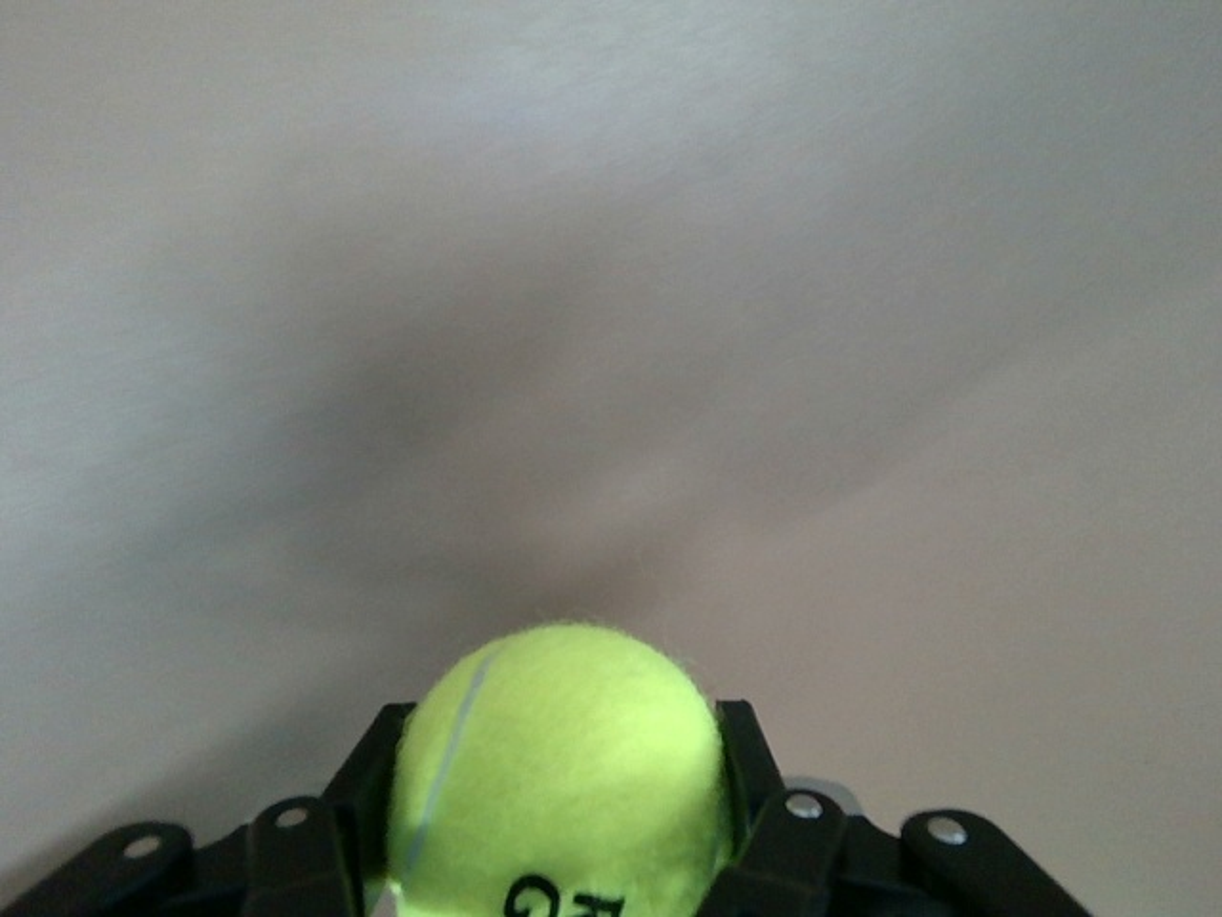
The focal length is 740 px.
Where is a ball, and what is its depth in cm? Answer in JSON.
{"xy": [564, 774], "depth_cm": 11.6}
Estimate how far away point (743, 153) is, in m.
0.207
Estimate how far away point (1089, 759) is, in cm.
31.7
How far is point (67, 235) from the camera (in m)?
0.197
